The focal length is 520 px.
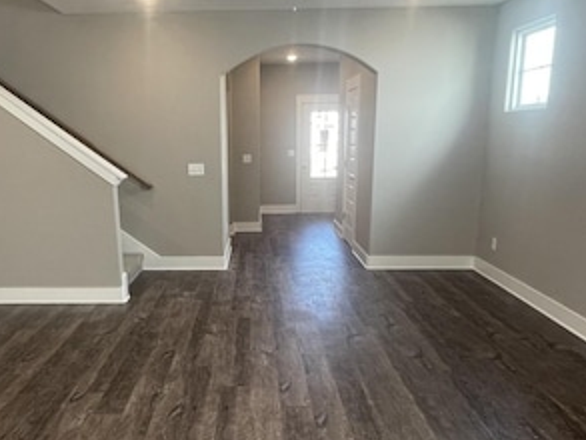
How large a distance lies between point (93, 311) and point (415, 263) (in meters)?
3.50

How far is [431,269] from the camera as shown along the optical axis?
235 inches

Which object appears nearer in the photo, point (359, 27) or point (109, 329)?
point (109, 329)

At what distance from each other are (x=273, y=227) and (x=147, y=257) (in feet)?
10.4

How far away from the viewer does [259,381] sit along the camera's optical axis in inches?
126

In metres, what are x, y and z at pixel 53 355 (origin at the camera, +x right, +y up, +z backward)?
(-1.71, -0.96, -3.49)

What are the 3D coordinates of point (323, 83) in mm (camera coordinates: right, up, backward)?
(474, 2423, -9676)

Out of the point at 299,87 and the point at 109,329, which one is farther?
the point at 299,87

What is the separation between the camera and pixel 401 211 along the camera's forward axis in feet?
19.3

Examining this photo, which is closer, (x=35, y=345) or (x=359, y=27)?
(x=35, y=345)

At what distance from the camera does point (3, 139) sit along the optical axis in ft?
14.1

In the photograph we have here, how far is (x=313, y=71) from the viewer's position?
958 centimetres

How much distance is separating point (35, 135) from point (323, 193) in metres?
6.40

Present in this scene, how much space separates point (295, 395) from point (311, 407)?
0.16 meters

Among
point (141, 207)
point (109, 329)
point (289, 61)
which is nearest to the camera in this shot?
point (109, 329)

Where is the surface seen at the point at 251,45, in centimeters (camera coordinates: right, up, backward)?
(-46, 176, -544)

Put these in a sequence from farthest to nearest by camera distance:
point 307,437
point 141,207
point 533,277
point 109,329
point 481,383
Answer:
1. point 141,207
2. point 533,277
3. point 109,329
4. point 481,383
5. point 307,437

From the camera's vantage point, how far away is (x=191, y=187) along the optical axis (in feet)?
18.6

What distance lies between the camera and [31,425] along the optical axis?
2.61m

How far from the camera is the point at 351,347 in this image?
375cm

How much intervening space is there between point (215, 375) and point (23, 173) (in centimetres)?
258

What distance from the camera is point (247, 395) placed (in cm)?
302

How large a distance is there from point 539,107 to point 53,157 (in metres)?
4.22
